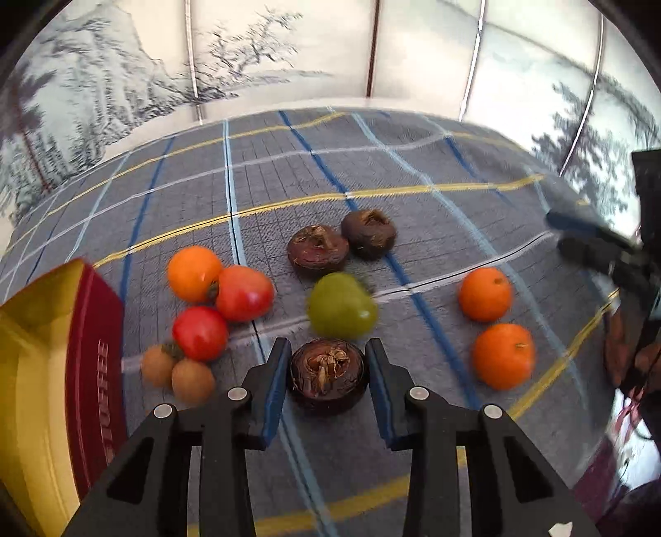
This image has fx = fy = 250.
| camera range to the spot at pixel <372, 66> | 54.8 cm |
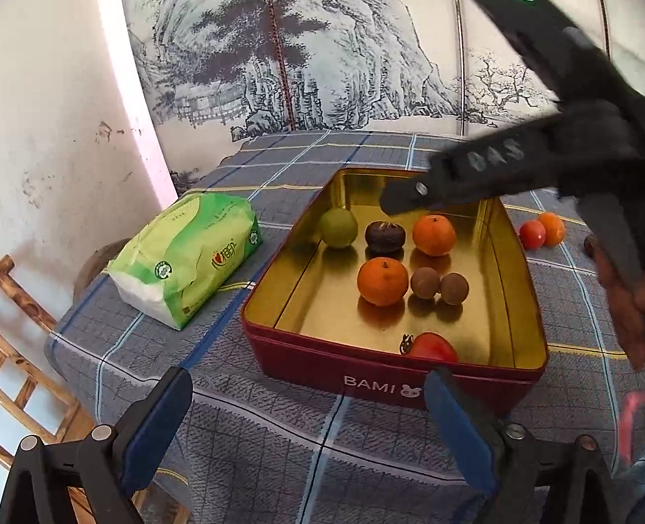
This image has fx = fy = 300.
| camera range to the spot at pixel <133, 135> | 84.5 cm |
